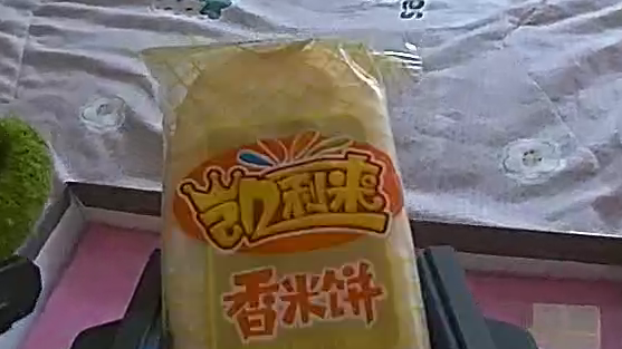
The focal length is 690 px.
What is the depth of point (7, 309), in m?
0.177
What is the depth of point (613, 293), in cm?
29.3
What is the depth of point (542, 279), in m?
0.308
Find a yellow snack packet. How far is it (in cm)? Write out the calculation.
Pixel: (290, 264)
Edges: (163, 284), (412, 244)
Apparent size = √((412 − 163)² + (284 − 244)²) = 252 px
Physical size ≈ 3.9 cm
Depth = focal length × physical size ÷ apparent size = 690 × 3.9 ÷ 252 = 10.7 cm
